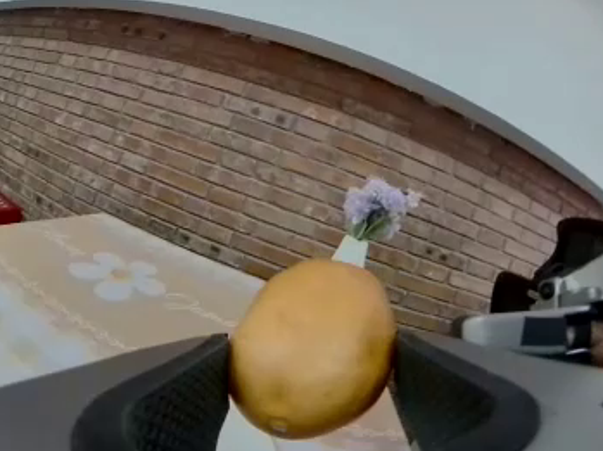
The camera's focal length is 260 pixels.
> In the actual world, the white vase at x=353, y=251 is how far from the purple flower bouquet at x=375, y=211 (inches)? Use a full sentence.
Measured in 3D, the distance from the white vase at x=353, y=251 to the purple flower bouquet at x=375, y=211 is 4 in.
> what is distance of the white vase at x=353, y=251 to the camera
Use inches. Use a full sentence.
The white vase at x=353, y=251 sits 20 in from the camera.
